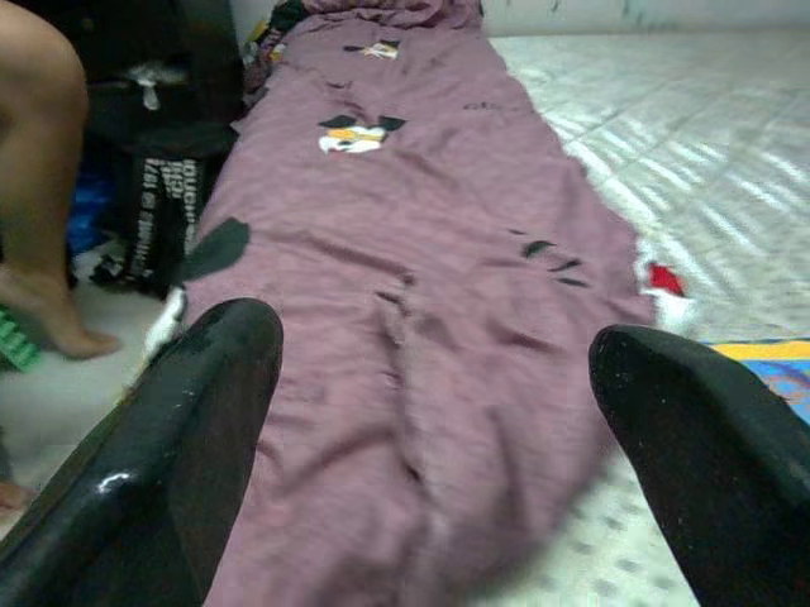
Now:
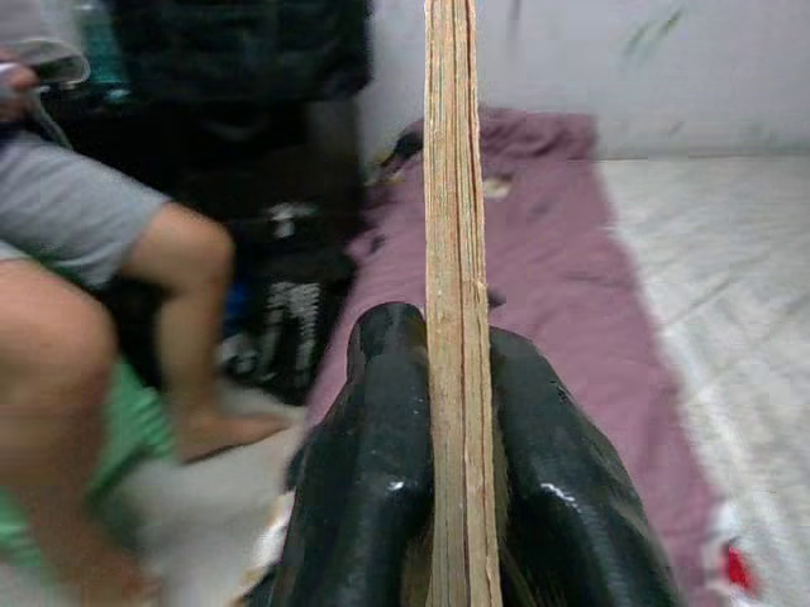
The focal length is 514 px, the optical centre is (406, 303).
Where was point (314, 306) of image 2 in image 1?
[192, 187]
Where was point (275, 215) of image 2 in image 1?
[134, 80]
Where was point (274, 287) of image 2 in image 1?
[141, 166]
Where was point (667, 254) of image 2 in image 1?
[561, 96]
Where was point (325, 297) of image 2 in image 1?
[204, 177]
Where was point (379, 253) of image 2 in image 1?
[263, 100]
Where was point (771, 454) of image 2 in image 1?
[673, 216]
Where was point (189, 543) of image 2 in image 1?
[64, 446]
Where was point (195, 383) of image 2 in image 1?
[51, 266]
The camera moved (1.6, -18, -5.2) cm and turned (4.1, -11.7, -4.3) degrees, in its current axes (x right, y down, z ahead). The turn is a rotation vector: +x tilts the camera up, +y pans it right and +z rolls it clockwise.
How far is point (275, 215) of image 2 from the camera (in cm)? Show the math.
In image 1: (134, 80)
Lens distortion: small
Corrected for the turn = (134, 80) rotated by (-4.1, 11.7, 4.3) degrees = (276, 124)
Parallax in y = 124 - 215 = -91 px
Pixels from centre = 124 - 303 = -179 px
Depth = (focal length * move down - pixels from centre * move ahead) / parallax = (514 * (-18) - (-179) * (-5.2)) / (-91) = (-9252 - 930.8) / (-91) = -10182.8 / (-91) = 111.9 cm
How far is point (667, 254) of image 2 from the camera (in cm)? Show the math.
In image 1: (561, 96)
Lens distortion: small
Corrected for the turn = (561, 96) rotated by (-4.1, 11.7, 4.3) degrees = (694, 138)
Parallax in y = 138 - 254 = -116 px
Pixels from centre = 138 - 303 = -165 px
Depth = (focal length * move down - pixels from centre * move ahead) / parallax = (514 * (-18) - (-165) * (-5.2)) / (-116) = (-9252 - 858) / (-116) = -10110 / (-116) = 87.2 cm
